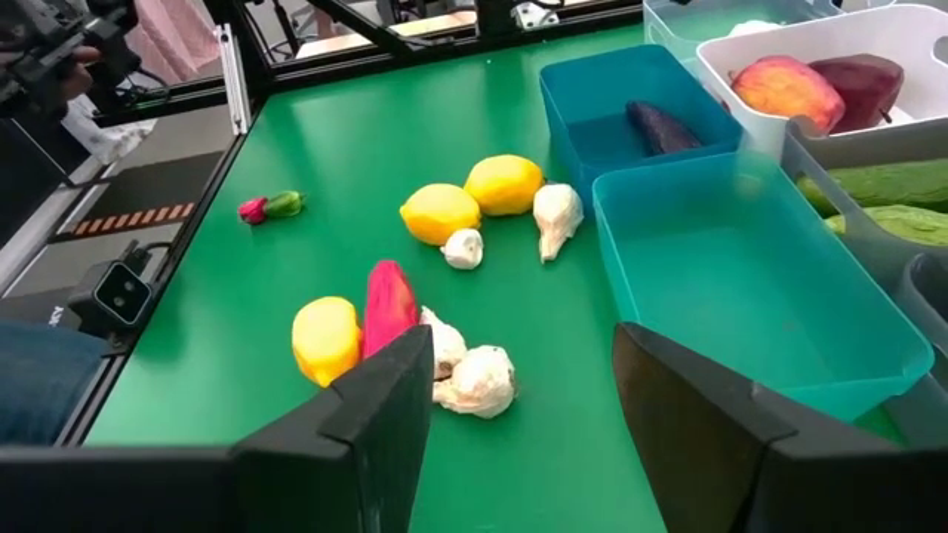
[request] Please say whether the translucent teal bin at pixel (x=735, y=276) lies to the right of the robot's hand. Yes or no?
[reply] yes
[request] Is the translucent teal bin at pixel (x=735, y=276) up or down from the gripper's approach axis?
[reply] down
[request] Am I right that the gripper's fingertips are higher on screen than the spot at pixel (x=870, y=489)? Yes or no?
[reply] yes
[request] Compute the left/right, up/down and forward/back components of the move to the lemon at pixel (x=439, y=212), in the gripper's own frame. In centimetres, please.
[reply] left: 4, down: 4, forward: 29
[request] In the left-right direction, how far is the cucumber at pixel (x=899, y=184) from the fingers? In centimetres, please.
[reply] right: 29
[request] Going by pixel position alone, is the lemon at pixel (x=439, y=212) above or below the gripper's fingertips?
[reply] above
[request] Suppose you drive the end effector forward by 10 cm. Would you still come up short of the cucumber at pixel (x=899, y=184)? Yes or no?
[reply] yes
